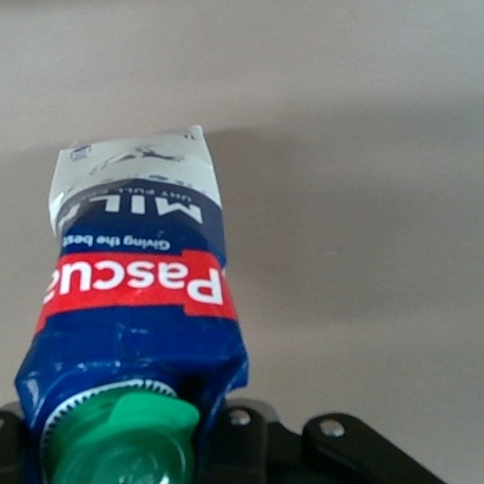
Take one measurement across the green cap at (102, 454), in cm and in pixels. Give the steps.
True span ≈ 3.0 cm
Endpoints: (46, 454), (192, 454)
Apparent span = 192 - 46 = 146 px
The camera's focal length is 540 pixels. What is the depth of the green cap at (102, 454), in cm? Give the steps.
Distance = focal length · true span / apparent span = 540 · 3.0 / 146 = 11.1 cm
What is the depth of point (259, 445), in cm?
10.7
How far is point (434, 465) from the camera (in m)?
0.422
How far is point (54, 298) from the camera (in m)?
0.128
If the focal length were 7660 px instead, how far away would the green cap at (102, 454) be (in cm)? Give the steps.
Distance = focal length · true span / apparent span = 7660 · 3.0 / 146 = 157.4 cm
